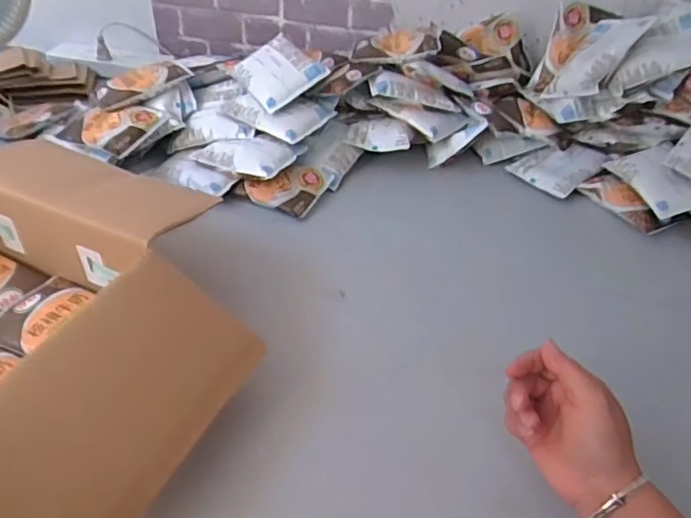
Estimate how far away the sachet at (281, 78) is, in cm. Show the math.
Endpoints: (259, 104), (318, 60)
True size: about 10.0 cm
Size in pixels = sqrt((318 - 259)^2 + (104 - 60)^2) = 74 px
Focal length: about 570 px
Distance from the camera = focal length * true size / size in pixels = 570 * 10.0 / 74 = 77.0 cm
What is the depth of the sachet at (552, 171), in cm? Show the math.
Endpoints: (505, 170), (611, 158)
True size: about 15.1 cm
Size in pixels = sqrt((611 - 505)^2 + (170 - 158)^2) = 107 px
Distance from the camera = focal length * true size / size in pixels = 570 * 15.1 / 107 = 80.4 cm
